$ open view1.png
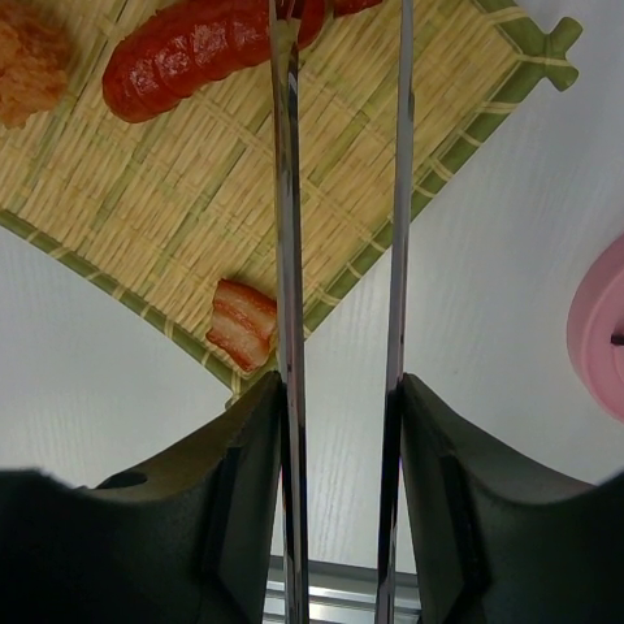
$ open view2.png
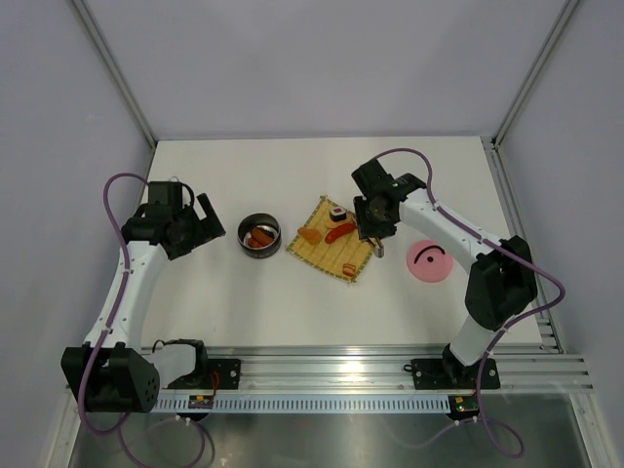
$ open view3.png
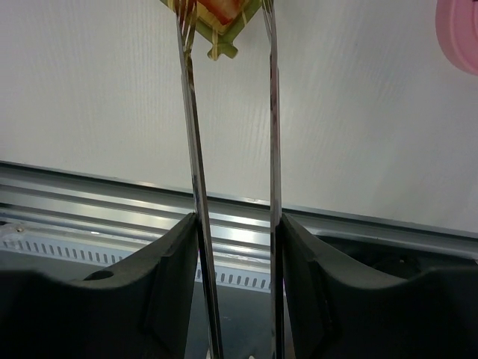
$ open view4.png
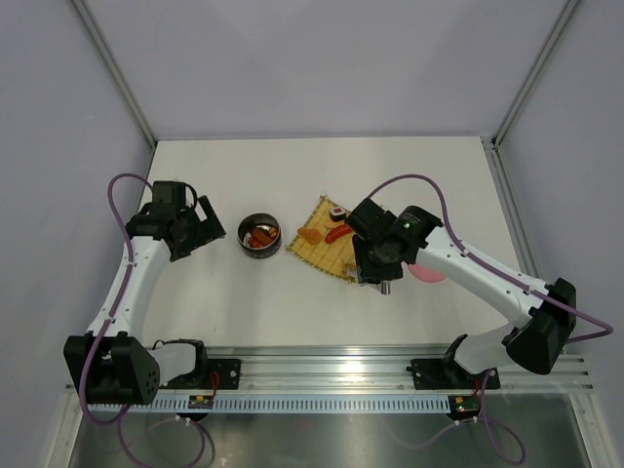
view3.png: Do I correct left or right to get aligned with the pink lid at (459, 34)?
Right, as far as I can tell.
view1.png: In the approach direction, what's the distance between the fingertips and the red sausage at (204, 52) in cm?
Around 11cm forward.
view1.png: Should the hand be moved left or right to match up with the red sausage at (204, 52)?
Pretty sure it's left.
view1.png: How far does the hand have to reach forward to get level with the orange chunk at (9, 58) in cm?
Roughly 10cm ahead of the tips.
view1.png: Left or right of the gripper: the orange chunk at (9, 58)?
Left, as far as I can tell.
